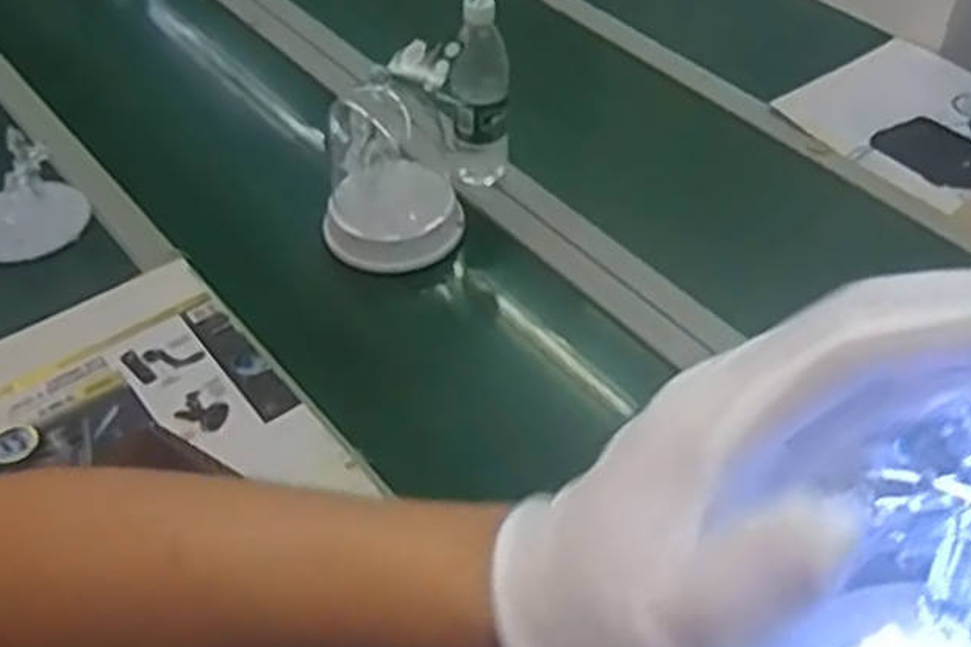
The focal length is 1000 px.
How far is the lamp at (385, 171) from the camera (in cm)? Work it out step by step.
Opposite edges: (385, 82), (385, 275)
Physical size ≈ 20.9 cm
Size in the image = 275 - 82 = 193 px
Depth = focal length × physical size / size in the image = 1000 × 20.9 / 193 = 108.3 cm
